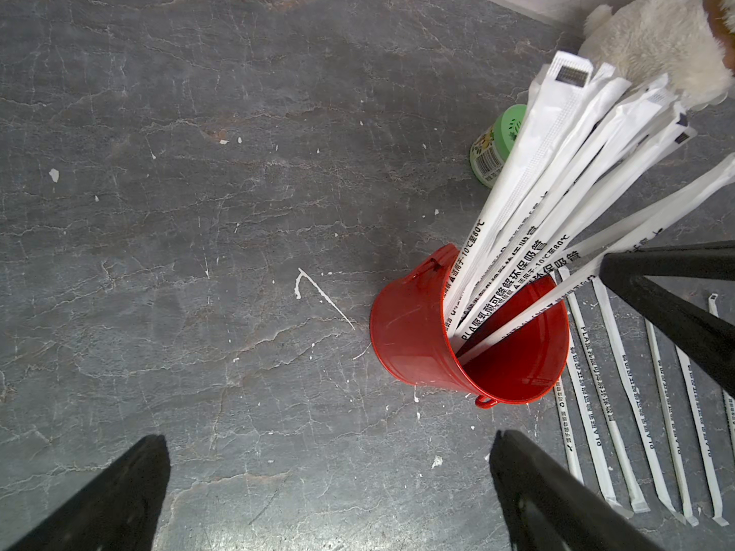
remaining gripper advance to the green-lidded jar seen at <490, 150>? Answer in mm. Roughly 293 millimetres ahead of the tips.
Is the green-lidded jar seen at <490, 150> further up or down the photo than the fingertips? The green-lidded jar seen at <490, 150> is further up in the photo.
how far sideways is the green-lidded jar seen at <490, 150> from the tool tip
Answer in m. Something like 0.160 metres right.
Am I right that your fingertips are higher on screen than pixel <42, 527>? Yes.
